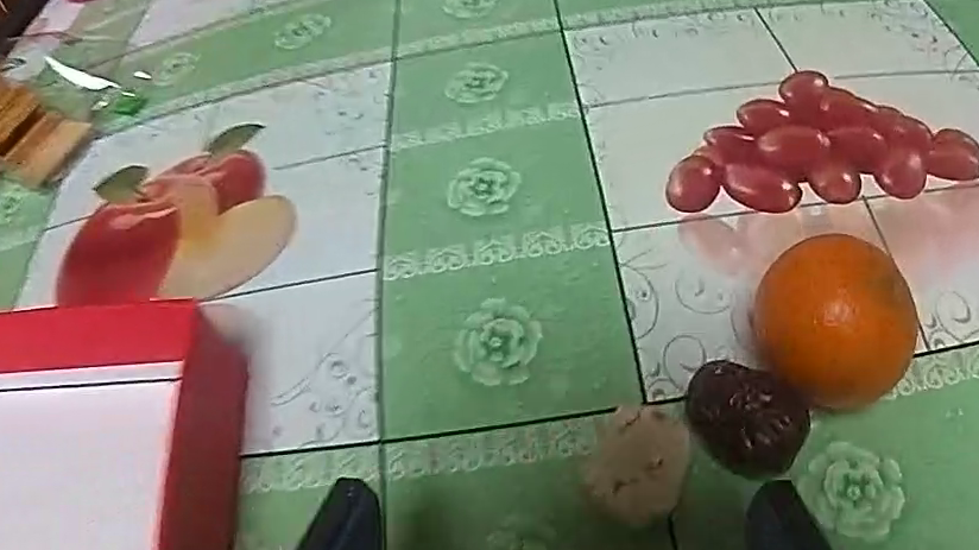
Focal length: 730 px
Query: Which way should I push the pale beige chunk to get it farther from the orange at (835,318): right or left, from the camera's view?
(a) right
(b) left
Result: b
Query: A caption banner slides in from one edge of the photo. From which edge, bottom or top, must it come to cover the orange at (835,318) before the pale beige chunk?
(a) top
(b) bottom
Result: a
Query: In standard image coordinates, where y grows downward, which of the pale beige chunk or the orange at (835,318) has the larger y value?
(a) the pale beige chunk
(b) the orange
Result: a
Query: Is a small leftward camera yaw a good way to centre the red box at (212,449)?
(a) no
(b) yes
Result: b
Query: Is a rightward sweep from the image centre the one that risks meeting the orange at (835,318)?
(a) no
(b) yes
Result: b
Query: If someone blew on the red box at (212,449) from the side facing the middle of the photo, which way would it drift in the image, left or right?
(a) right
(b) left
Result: b
